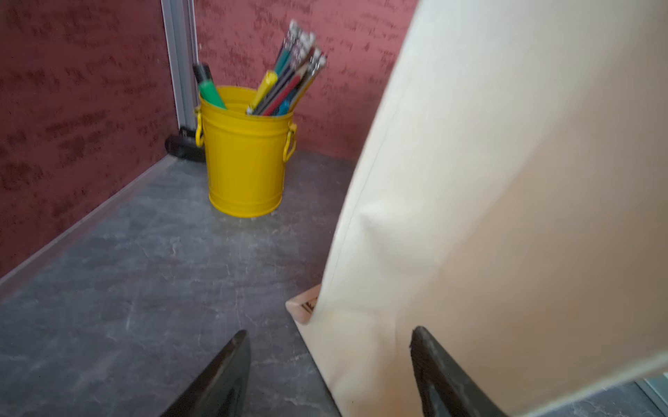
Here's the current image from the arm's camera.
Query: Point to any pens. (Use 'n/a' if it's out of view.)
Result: (291, 84)
